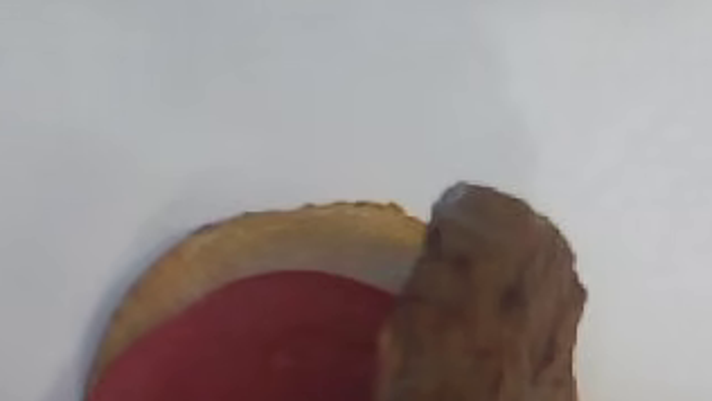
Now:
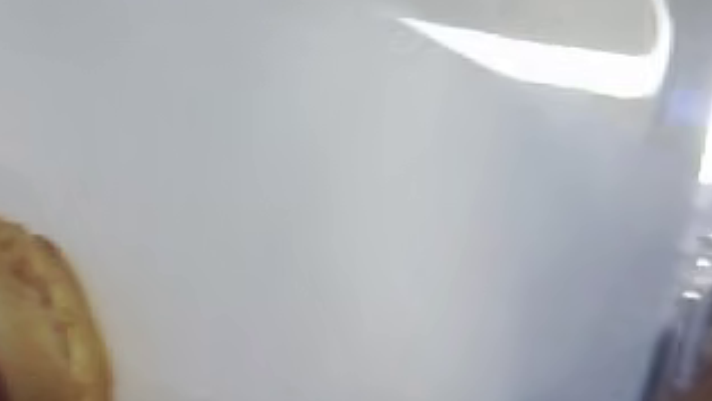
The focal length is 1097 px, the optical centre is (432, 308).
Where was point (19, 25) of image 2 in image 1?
[550, 71]
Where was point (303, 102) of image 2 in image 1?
out of view
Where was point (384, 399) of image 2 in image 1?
out of view
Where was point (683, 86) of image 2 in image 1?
out of view
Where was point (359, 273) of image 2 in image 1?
out of view
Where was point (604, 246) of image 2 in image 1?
out of view
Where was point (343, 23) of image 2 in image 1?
out of view
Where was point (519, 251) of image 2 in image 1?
out of view
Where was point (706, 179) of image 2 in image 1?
out of view
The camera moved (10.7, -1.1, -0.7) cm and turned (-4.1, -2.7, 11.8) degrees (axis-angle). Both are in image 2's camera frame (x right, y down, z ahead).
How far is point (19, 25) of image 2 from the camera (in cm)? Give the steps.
Match in image 1: (550, 71)
Lens distortion: small
With the camera's turn undone = (550, 71) rotated by (4.1, 2.7, -11.8) degrees = (544, -39)
Disparity in x = 544 - 19 = 525 px
Pixels from centre = 544 - 432 = 112 px
Depth = (focal length * move right - pixels from centre * move ahead) / disparity = (1097 * 10.7 - 112 * (-0.7)) / 525 = (11737.9 - (-78.4)) / 525 = 11816.3 / 525 = 22.5 cm
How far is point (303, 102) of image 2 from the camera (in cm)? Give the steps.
Match in image 1: out of view, so can't triangulate
Depth by eye ≈ 22.9 cm
